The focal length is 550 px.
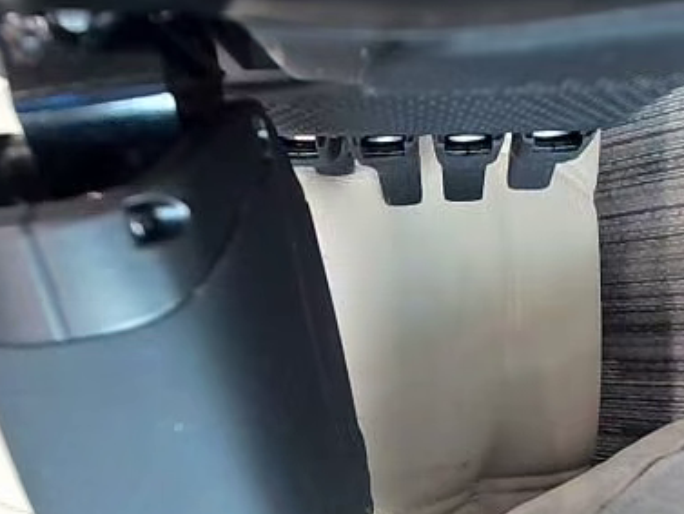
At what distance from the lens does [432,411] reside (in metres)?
0.218

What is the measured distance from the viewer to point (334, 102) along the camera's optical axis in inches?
3.06

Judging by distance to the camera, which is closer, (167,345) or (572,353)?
(167,345)

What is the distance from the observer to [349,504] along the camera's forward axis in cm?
7.2

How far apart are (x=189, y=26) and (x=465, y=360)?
0.669ft

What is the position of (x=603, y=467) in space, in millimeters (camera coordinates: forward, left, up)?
(227, -115, -93)

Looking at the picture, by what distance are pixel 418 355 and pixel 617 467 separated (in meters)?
0.103

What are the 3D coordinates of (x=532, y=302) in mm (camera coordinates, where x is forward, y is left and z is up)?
(283, -102, -24)

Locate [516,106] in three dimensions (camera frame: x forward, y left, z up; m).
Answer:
(0.075, -0.025, 0.021)

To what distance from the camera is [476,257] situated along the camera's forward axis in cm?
24.9

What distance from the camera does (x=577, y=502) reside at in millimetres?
195

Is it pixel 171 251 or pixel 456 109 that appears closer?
pixel 171 251

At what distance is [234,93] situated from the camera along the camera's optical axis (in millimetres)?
75

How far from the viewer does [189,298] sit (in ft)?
0.159

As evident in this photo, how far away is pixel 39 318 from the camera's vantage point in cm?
4.6

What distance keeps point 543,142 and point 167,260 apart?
9.2 cm

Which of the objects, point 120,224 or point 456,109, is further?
point 456,109

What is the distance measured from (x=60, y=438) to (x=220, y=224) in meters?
0.023

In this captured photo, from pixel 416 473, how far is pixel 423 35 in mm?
192

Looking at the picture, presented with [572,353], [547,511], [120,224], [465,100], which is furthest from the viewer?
[572,353]

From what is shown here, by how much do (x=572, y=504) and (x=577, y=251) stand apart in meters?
0.178

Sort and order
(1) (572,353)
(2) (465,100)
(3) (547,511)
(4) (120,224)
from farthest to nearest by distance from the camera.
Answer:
(1) (572,353) → (3) (547,511) → (2) (465,100) → (4) (120,224)

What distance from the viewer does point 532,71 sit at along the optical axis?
0.179 feet
